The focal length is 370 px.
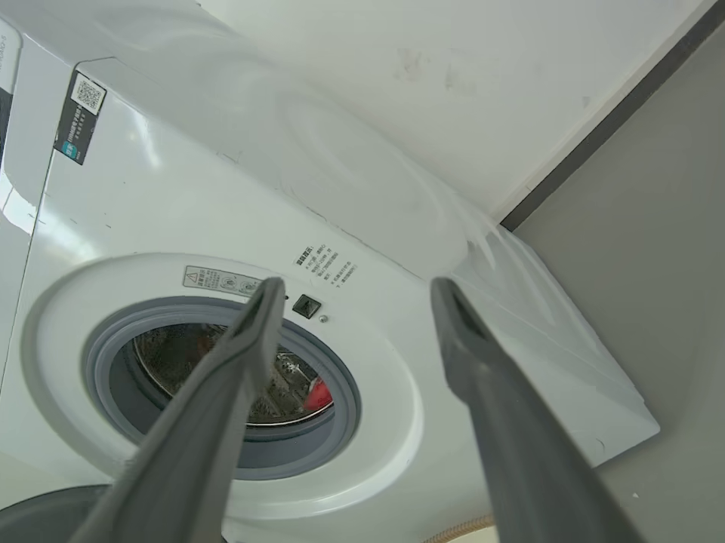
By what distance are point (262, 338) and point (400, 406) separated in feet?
1.326

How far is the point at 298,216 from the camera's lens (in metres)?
0.300

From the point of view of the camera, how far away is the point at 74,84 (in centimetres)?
24.8

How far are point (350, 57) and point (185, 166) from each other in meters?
0.607

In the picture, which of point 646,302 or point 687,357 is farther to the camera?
point 646,302

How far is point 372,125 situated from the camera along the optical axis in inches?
32.74

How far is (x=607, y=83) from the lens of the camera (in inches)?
30.23

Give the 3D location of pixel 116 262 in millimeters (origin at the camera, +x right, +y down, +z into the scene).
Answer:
(-231, -9, 340)

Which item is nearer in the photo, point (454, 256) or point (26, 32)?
point (26, 32)

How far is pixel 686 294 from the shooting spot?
1.767 ft

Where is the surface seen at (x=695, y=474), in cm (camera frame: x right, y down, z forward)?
(39.0, 23.9, 42.9)

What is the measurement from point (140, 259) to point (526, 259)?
662mm

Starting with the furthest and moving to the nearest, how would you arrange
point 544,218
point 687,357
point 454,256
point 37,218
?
1. point 544,218
2. point 687,357
3. point 454,256
4. point 37,218

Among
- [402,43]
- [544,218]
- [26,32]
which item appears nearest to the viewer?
[26,32]

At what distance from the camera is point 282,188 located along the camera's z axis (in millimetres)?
297

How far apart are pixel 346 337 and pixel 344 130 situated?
35.0 cm

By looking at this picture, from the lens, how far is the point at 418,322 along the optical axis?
1.181 feet

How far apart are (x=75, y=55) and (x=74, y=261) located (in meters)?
0.175

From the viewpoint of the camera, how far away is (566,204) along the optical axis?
0.850 metres

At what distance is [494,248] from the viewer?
0.628 meters

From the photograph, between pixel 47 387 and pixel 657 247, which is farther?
pixel 657 247

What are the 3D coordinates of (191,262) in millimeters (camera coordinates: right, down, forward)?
(-161, -9, 346)

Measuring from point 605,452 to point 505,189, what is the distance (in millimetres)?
606
